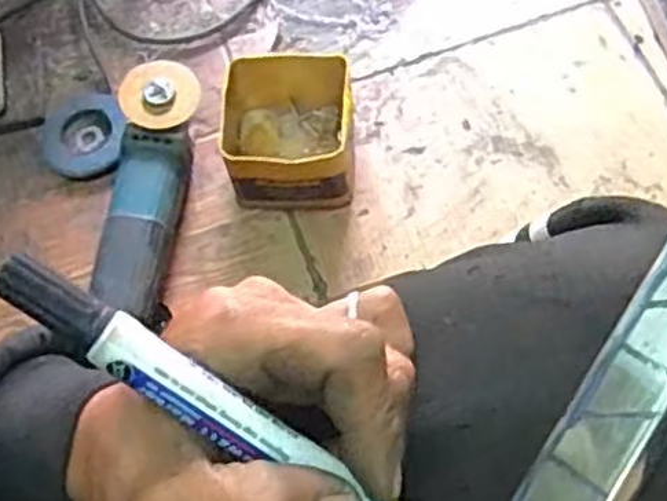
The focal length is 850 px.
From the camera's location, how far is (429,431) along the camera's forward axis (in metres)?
0.279

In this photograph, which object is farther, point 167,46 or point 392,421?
point 167,46

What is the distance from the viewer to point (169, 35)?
0.924m

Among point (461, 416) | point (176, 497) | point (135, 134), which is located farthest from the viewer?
point (135, 134)

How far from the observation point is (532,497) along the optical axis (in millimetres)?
248

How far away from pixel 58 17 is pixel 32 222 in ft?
0.797

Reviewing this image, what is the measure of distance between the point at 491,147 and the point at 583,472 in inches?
24.64

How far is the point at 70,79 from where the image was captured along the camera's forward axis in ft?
2.975

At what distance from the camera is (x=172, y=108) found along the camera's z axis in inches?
31.26

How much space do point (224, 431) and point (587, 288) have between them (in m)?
0.128

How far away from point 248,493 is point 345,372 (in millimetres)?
40

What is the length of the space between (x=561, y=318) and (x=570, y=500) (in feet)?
0.193

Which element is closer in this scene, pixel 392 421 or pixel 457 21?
pixel 392 421

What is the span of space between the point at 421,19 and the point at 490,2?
7.9 centimetres

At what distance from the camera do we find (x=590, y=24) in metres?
0.905

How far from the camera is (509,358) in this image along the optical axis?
0.276 meters

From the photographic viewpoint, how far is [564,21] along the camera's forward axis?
908mm

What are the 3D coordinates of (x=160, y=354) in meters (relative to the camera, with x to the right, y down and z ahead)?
(-0.046, 0.027, 0.225)

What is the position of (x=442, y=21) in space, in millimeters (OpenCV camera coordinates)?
(118, -249, 920)

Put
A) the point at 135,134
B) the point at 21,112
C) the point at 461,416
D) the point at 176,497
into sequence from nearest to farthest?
1. the point at 176,497
2. the point at 461,416
3. the point at 135,134
4. the point at 21,112

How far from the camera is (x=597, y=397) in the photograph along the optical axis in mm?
248

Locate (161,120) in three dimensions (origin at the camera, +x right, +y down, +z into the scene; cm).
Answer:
(-16.1, -12.2, 79.6)

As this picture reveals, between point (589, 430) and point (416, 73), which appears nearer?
point (589, 430)
